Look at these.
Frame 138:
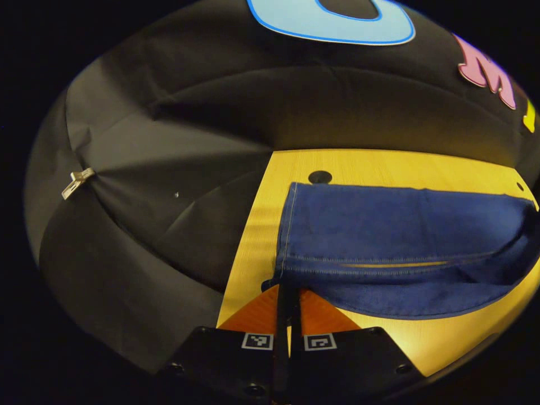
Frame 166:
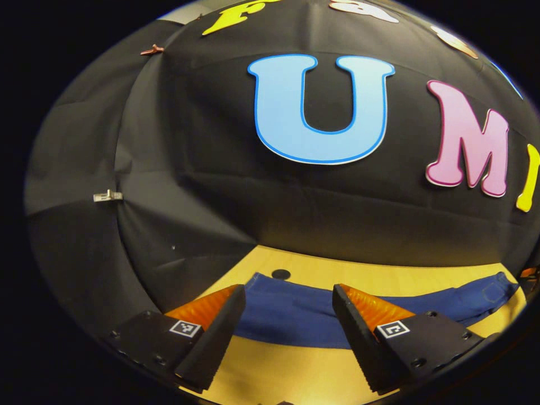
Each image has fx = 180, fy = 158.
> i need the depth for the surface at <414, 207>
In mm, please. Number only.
322
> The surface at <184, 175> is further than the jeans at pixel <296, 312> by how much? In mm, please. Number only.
210
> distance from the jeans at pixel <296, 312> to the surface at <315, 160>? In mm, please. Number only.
385
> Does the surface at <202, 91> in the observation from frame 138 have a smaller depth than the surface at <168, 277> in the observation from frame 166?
Yes
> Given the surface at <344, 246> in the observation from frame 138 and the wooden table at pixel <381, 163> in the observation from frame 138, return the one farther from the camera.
wooden table at pixel <381, 163> in the observation from frame 138
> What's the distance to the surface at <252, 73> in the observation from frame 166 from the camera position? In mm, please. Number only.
324
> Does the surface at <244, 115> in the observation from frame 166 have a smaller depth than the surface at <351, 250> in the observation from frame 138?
No
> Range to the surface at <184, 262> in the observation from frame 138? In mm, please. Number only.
419
